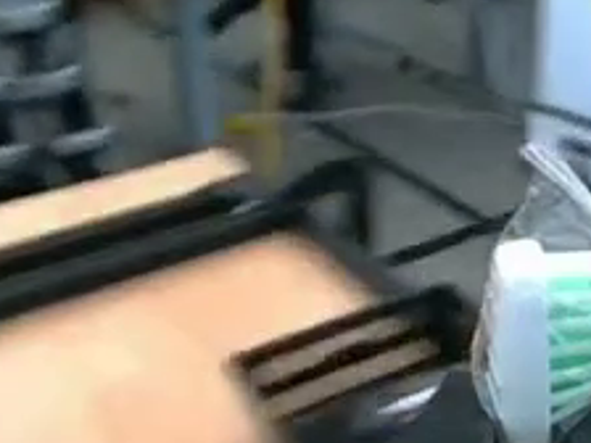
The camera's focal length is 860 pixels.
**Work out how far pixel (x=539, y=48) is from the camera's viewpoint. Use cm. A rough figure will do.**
265 centimetres

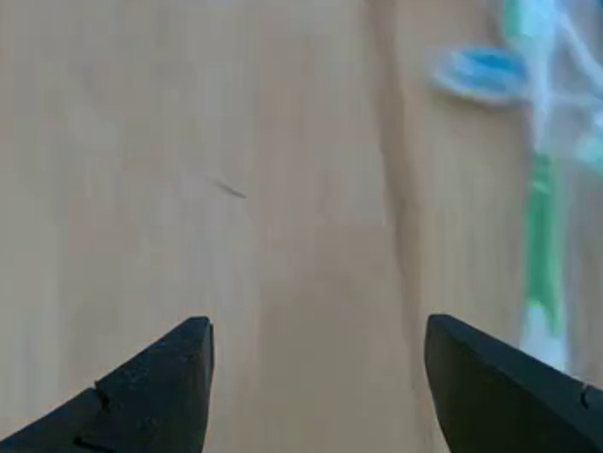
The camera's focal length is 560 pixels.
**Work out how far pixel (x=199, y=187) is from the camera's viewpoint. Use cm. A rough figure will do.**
19 centimetres

